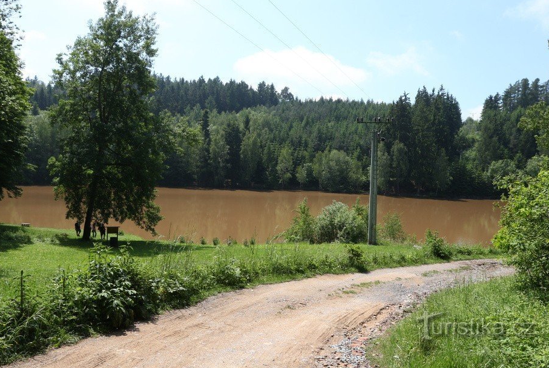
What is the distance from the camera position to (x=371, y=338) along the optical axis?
23.3 ft

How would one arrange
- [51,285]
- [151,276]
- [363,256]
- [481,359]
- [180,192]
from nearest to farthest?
[481,359] < [51,285] < [151,276] < [363,256] < [180,192]

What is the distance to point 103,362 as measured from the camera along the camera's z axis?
217 inches

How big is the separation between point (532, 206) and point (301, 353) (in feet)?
22.0

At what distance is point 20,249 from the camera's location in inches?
708

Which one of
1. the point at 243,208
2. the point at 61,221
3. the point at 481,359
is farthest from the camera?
the point at 243,208

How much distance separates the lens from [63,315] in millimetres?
6397

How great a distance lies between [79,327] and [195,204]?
159 ft

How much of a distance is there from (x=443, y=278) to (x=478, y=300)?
540 centimetres

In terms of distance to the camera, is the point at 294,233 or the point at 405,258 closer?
the point at 405,258

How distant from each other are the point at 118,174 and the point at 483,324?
22.7m

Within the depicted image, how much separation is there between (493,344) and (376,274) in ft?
25.6

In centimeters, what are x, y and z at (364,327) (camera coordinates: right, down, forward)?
(172, 274, 778)

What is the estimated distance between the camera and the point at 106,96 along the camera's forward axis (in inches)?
998

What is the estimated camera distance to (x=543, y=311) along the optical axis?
7.14 meters

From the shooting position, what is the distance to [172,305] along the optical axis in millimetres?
8037

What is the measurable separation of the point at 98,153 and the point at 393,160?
64189 millimetres

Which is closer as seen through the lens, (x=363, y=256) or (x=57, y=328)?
(x=57, y=328)

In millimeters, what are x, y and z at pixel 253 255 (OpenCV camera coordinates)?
(-621, 2117, 12074)

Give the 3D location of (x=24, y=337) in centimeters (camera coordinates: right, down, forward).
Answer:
(-345, 212, 575)

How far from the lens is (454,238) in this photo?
111 ft

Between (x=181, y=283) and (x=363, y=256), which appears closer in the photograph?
(x=181, y=283)

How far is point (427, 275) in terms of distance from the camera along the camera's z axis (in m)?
14.2
